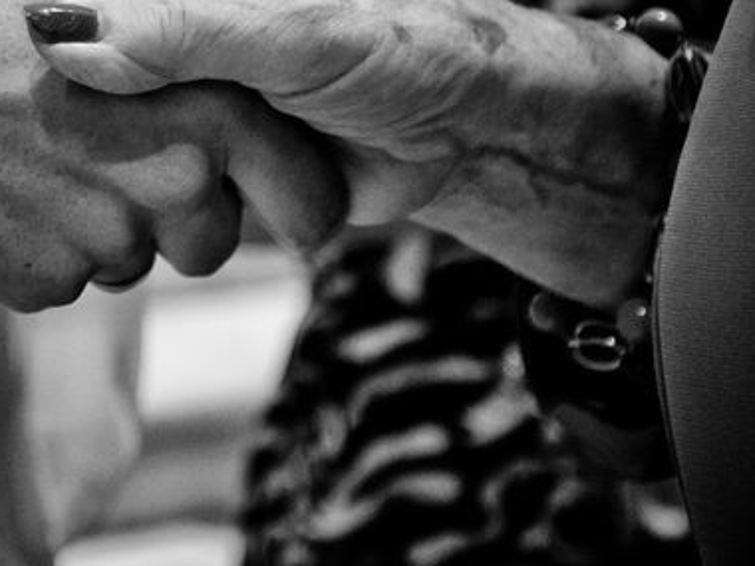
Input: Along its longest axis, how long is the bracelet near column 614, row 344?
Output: 0.098 meters.
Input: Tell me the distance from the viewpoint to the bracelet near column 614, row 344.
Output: 0.534 meters.
